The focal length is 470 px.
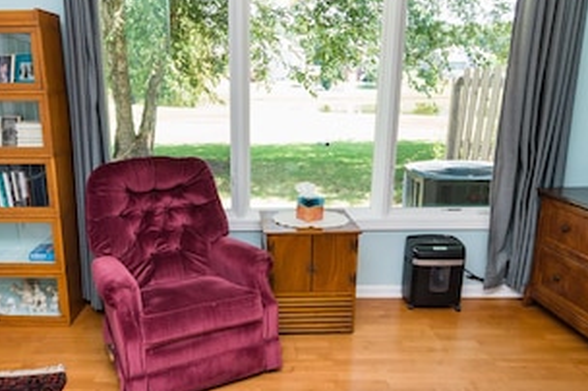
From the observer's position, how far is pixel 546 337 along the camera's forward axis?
2823mm

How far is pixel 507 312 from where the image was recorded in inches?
122

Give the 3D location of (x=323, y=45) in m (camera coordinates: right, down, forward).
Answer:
(0.16, -0.91, 2.93)

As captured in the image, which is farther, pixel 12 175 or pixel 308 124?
pixel 308 124

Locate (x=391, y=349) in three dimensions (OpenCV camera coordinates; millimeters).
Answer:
(493, 816, 2605)

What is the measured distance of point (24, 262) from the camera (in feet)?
8.44

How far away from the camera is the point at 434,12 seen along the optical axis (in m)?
2.98

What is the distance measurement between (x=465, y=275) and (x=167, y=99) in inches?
87.0

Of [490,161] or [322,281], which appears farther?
[490,161]

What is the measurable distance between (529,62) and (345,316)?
174 cm

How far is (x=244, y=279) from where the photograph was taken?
228 cm

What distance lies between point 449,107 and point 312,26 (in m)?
1.00

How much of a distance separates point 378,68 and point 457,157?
0.78 meters

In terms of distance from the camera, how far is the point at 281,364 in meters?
2.38

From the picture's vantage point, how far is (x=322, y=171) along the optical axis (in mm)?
3156

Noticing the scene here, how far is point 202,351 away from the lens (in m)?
2.07

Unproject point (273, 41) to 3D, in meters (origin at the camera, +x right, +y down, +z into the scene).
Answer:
(-0.14, -0.93, 2.87)

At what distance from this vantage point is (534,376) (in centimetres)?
245

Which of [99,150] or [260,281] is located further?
[99,150]

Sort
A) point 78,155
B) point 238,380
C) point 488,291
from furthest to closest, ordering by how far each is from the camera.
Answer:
point 488,291 > point 78,155 > point 238,380

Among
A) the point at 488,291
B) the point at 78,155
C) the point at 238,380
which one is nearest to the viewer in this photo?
the point at 238,380

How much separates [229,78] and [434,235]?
161 cm

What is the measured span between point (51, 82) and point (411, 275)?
2.39m
